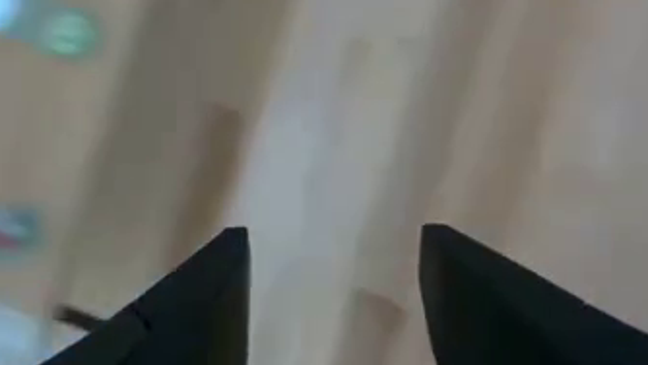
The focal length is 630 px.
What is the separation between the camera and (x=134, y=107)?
1.372 ft

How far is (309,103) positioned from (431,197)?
0.096 m

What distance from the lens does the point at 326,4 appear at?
0.404 meters

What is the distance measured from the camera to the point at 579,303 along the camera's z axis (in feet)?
0.258

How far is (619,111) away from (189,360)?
37.3 cm

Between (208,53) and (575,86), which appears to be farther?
(208,53)

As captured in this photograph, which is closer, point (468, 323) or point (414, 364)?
point (468, 323)

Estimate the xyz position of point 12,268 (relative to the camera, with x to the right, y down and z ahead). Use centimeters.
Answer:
(-13.8, 3.8, 27.0)

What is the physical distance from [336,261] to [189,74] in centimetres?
15.7

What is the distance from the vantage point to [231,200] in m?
0.409

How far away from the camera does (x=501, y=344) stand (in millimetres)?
78

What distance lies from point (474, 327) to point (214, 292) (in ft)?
0.113

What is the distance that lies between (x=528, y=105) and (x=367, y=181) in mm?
107

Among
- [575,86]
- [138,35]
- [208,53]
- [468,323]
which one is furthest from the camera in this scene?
[208,53]

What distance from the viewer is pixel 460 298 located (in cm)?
8.9

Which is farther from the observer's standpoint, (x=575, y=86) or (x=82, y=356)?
(x=575, y=86)

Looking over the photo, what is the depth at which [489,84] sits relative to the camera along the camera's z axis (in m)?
0.391

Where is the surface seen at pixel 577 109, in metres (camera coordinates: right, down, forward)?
(0.150, -0.044, 0.384)

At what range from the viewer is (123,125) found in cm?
41.9

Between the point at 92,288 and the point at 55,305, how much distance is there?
0.157 metres

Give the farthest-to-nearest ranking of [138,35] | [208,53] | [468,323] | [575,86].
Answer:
[208,53] > [575,86] > [138,35] > [468,323]

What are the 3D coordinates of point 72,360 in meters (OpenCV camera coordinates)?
(-0.025, 0.018, 0.062)

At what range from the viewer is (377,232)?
397 millimetres
